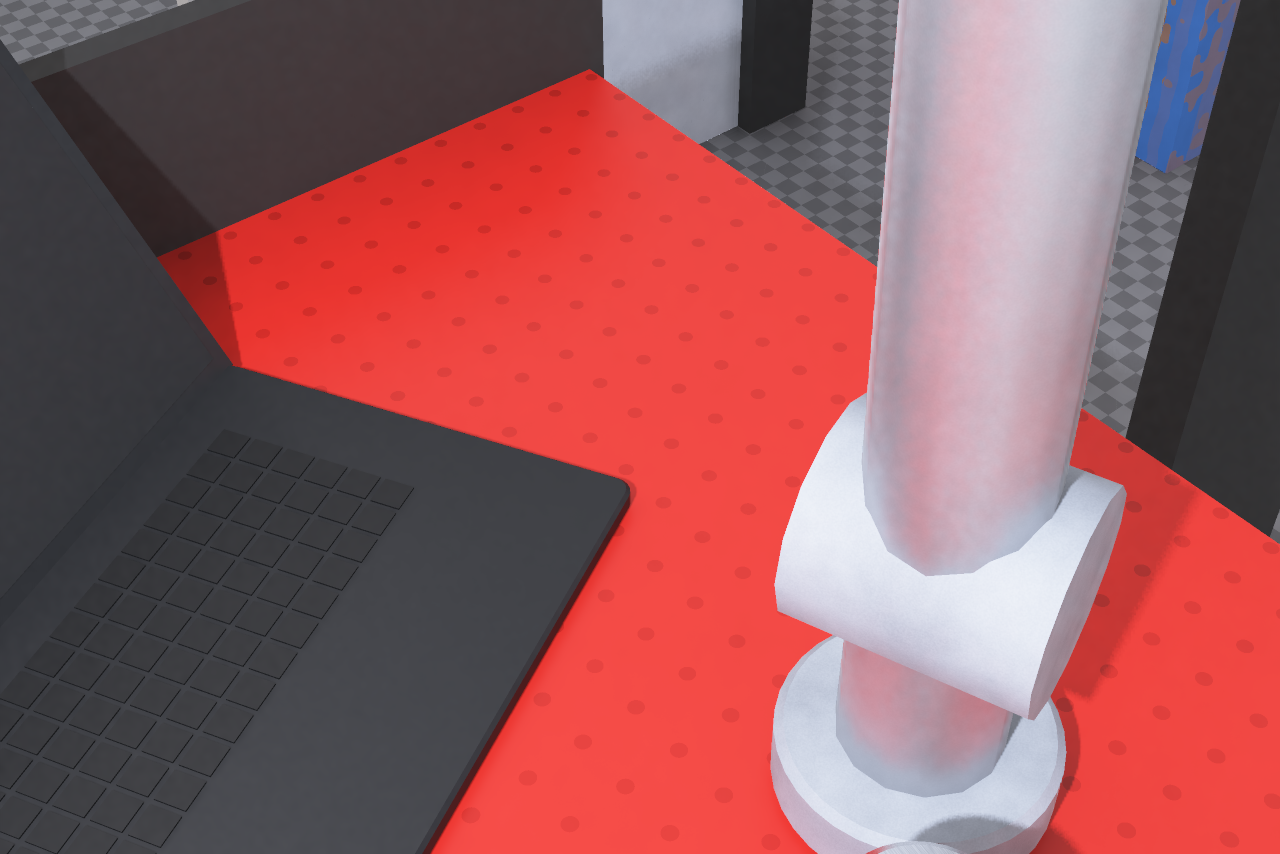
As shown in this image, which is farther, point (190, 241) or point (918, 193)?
point (190, 241)

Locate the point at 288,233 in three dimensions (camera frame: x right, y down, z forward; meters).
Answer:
(-0.211, -0.116, 1.046)

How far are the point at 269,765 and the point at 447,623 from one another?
106mm

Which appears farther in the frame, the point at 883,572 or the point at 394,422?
the point at 394,422

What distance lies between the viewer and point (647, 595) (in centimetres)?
83.9

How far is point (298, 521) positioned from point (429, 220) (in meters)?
0.264

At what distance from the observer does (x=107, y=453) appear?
34.28 inches

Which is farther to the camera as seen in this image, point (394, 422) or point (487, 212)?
point (487, 212)

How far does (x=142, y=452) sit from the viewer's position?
2.916ft

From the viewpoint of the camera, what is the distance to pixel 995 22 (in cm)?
45.2

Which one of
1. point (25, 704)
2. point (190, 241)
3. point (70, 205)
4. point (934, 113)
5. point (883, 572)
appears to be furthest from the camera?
point (190, 241)

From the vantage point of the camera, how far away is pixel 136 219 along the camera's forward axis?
3.299 feet

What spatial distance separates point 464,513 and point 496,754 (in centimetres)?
13.8

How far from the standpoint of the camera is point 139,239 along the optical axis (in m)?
0.903

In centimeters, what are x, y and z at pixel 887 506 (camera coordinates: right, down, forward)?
(8.7, 2.8, 61.3)

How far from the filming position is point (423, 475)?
882mm

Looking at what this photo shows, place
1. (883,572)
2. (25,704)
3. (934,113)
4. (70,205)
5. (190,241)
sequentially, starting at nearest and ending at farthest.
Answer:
1. (934,113)
2. (883,572)
3. (25,704)
4. (70,205)
5. (190,241)

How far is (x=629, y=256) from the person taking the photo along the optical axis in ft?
3.375

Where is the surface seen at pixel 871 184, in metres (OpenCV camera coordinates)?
(0.352, -0.369, 2.651)

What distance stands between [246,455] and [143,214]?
19.9 centimetres

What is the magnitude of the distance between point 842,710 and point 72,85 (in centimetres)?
53.3

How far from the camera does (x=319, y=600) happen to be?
0.821 metres

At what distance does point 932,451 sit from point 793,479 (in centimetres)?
32.0
